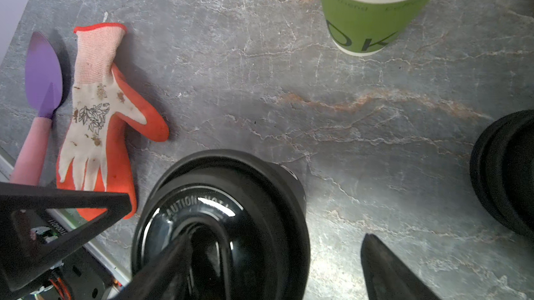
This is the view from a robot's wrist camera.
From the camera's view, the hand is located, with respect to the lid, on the right.
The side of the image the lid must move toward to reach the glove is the left.
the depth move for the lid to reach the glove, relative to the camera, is farther
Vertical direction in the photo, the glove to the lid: down.
